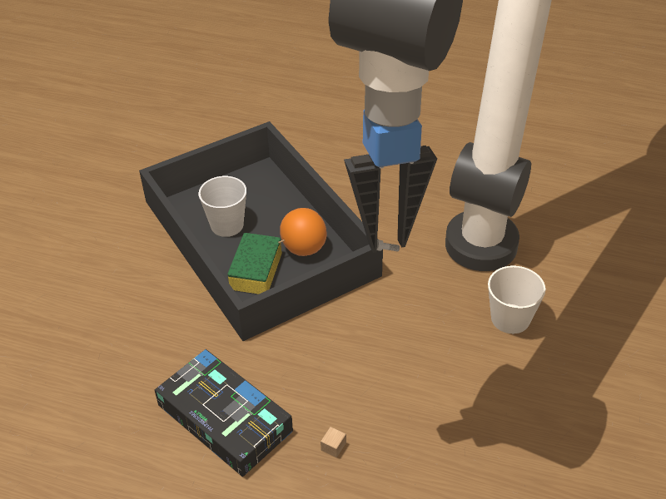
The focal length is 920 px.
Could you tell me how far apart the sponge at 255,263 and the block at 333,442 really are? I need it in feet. Around 1 ft.
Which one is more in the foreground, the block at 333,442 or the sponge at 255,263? The nearer one is the block.
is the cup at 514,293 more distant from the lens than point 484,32 no
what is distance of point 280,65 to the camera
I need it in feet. Roughly 6 ft from the viewpoint.
